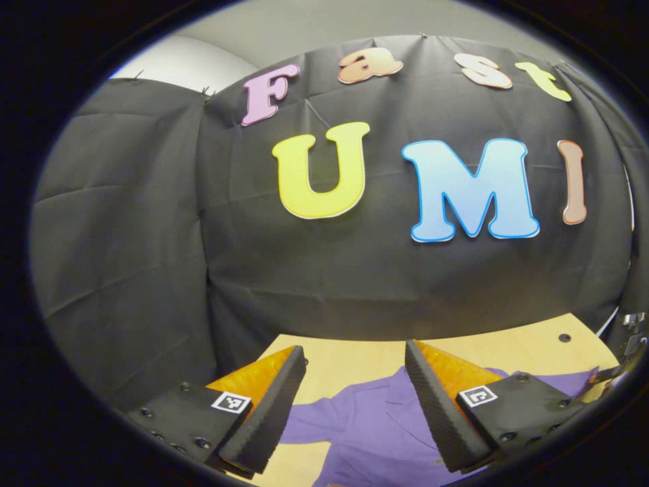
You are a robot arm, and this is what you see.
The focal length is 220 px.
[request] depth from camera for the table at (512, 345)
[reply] 411 mm
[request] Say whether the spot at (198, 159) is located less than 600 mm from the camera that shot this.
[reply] No
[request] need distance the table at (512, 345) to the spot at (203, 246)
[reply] 1336 mm
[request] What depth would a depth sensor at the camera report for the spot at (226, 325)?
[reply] 947 mm
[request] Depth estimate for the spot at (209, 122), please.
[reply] 877 mm
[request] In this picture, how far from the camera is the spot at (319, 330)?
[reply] 746 mm
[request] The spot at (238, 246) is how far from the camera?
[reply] 827 mm
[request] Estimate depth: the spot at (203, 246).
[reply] 939 mm
